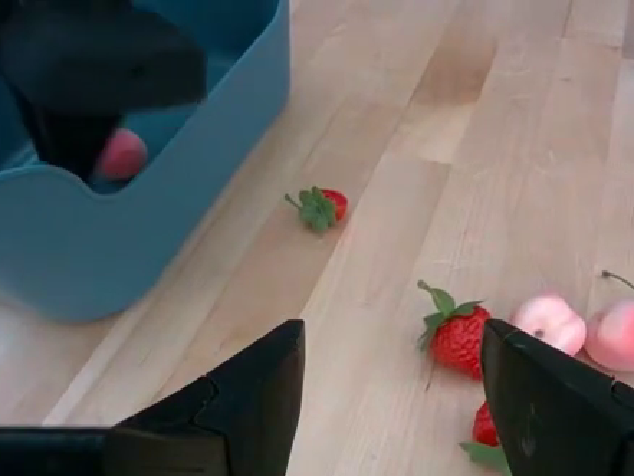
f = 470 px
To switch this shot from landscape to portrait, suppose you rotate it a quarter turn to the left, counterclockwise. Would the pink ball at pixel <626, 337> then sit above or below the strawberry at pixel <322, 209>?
above
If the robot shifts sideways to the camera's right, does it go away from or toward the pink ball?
toward
